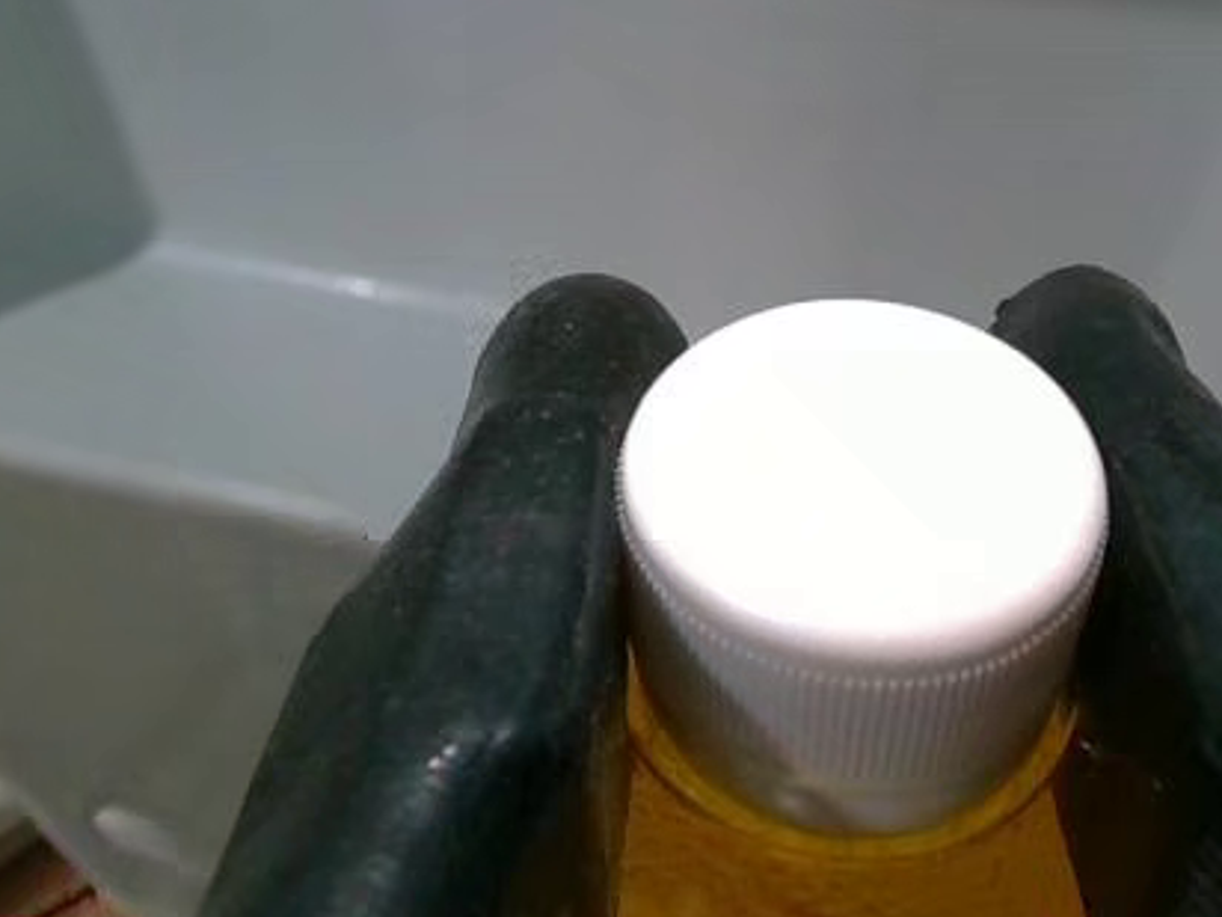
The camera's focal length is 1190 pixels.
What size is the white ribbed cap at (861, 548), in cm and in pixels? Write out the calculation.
Actual size ≈ 3.2 cm
Endpoints: (861, 301), (861, 832)
Size in pixels = 832 − 301 = 531 px
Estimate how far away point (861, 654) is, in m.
0.060
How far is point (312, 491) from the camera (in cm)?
23.6
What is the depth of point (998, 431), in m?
0.069
